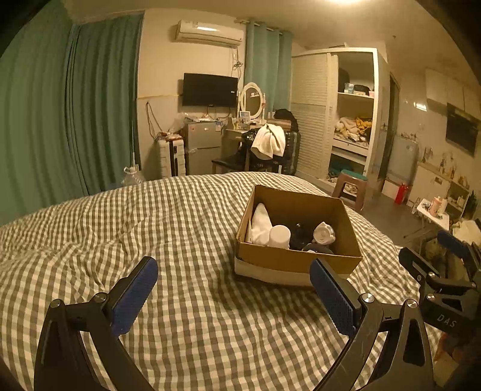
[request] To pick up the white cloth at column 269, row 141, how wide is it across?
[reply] 24cm
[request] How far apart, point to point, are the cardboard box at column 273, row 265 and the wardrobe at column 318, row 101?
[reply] 265cm
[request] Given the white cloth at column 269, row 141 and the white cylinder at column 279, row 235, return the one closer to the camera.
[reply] the white cylinder
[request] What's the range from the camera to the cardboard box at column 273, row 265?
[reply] 27cm
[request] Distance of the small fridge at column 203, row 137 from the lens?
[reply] 191cm
